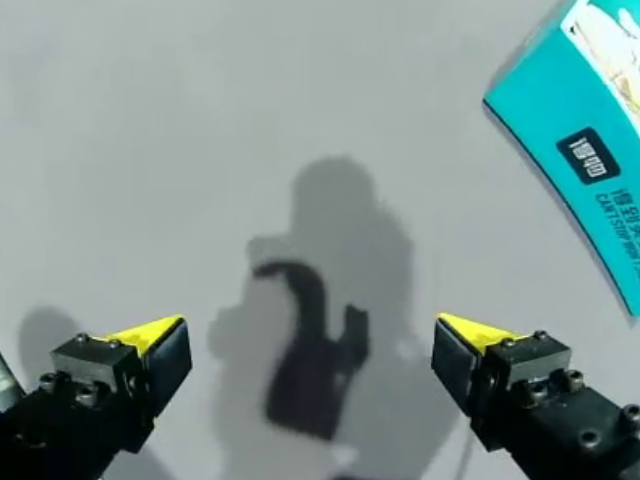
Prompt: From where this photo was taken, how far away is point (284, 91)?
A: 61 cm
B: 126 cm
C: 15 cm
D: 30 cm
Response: D

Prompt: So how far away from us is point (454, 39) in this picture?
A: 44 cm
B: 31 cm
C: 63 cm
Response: B

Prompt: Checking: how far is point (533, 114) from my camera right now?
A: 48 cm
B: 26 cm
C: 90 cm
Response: B

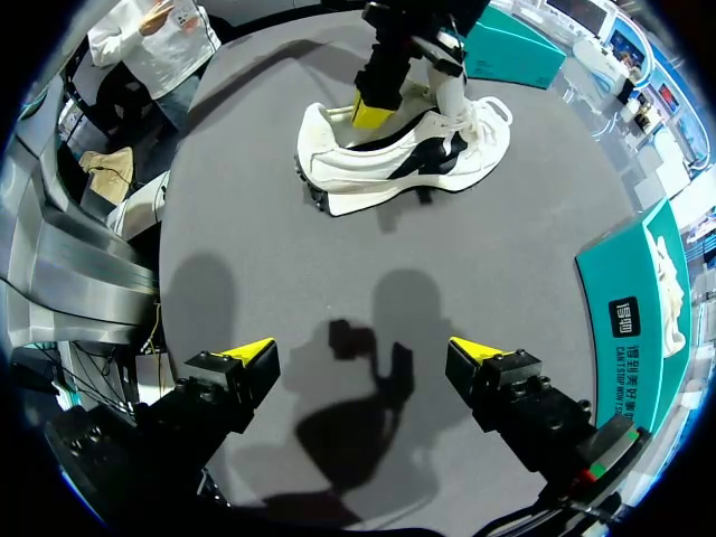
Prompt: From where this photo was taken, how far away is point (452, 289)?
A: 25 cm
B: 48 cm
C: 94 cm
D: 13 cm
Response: A

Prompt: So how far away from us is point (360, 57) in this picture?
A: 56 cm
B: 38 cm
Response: B

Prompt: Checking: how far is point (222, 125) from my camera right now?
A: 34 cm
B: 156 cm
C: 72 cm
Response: A

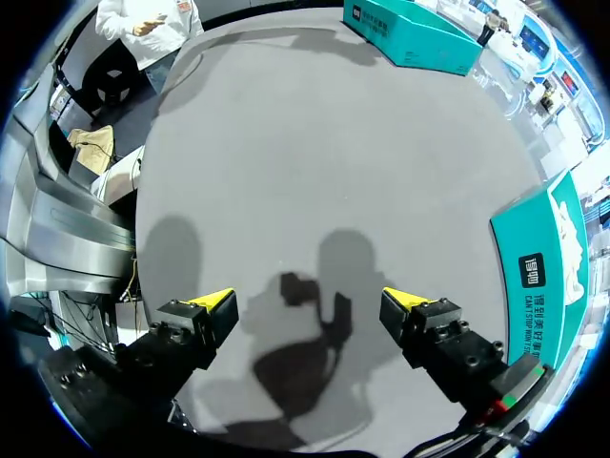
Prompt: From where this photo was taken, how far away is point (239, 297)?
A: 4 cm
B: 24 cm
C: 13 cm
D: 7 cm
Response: B

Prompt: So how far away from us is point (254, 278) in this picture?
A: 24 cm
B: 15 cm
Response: A

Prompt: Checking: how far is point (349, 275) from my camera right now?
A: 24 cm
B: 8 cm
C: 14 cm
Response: A

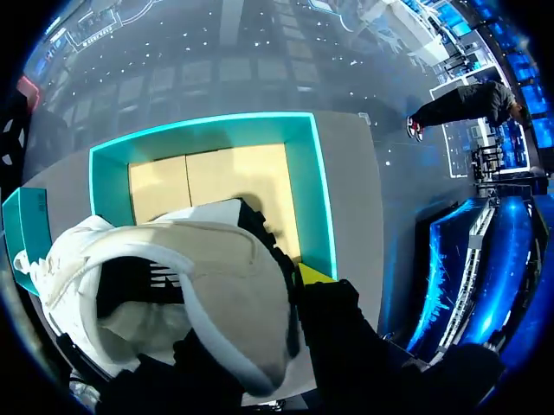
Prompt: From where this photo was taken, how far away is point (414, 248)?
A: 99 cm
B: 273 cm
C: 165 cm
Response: C

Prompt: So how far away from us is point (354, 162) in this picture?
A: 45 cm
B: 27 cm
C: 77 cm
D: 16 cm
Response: A

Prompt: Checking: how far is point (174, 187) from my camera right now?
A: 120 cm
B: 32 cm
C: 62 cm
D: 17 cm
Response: B

